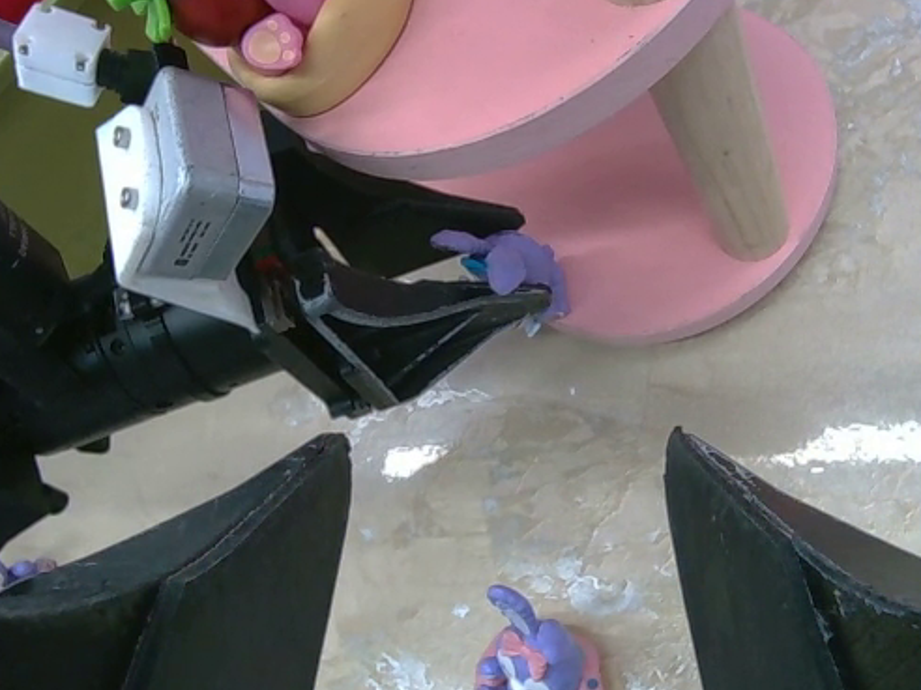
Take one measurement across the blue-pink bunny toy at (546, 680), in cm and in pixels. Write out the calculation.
Physical size ≈ 5.5 cm
Edges: (478, 671), (606, 688)
Apparent size = √((606 - 478)² + (688 - 671)²) = 129 px
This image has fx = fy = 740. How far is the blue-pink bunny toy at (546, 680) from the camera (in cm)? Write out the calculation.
Distance from the camera = focal length × physical size / apparent size = 740 × 5.5 / 129 = 31.6 cm
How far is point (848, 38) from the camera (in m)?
0.355
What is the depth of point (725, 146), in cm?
23.4
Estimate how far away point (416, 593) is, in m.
0.376
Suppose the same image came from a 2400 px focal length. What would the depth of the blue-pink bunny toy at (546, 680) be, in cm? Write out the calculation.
Distance from the camera = focal length × physical size / apparent size = 2400 × 5.5 / 129 = 102.3 cm
